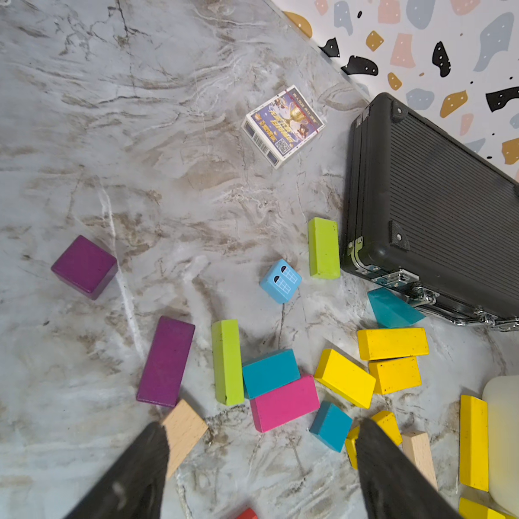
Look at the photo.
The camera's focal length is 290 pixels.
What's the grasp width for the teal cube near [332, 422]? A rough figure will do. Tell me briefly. My estimate is 3 cm.
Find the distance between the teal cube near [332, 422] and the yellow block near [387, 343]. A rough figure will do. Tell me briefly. Around 10 cm.
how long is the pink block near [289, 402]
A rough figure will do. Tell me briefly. 6 cm end to end.
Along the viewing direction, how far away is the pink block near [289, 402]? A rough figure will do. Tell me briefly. Approximately 25 cm.
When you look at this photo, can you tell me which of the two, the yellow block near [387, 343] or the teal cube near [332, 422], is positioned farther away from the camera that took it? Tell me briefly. The yellow block is deeper.
